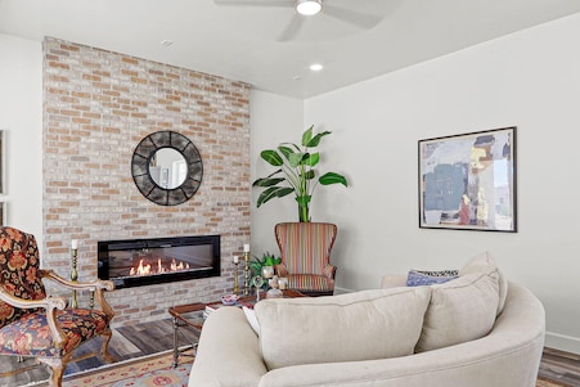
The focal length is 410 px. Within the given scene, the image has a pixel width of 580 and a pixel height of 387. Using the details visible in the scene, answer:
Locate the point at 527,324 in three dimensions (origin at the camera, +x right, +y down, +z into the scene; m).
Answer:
(0.96, 0.53, 1.68)

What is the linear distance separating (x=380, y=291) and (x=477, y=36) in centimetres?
316

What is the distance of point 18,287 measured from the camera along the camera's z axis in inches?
110

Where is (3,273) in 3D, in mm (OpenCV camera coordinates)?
(-1963, 547, 2705)

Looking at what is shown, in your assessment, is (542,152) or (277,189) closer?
(542,152)

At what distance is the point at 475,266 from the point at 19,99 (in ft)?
12.9

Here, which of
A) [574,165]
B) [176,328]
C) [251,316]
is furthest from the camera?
[574,165]

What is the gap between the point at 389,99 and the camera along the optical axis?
482cm

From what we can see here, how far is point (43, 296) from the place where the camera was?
3017mm

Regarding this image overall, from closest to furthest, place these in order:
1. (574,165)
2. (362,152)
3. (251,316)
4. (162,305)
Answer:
(251,316) → (574,165) → (162,305) → (362,152)

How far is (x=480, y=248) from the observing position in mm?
3989

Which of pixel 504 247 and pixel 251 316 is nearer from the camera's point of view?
pixel 251 316

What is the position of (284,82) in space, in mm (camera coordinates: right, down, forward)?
(-71, -1363, 5092)

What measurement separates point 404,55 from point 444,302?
3.26m

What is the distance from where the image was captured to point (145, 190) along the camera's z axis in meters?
4.24

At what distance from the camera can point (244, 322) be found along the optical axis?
1741 millimetres

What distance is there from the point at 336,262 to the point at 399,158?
1.61m

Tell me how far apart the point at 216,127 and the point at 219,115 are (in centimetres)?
16

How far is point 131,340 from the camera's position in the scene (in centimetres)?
363

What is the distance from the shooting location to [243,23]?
3.40m

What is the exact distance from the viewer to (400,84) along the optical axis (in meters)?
4.70

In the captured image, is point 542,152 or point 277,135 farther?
point 277,135

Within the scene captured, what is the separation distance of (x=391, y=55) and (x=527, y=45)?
1.18m
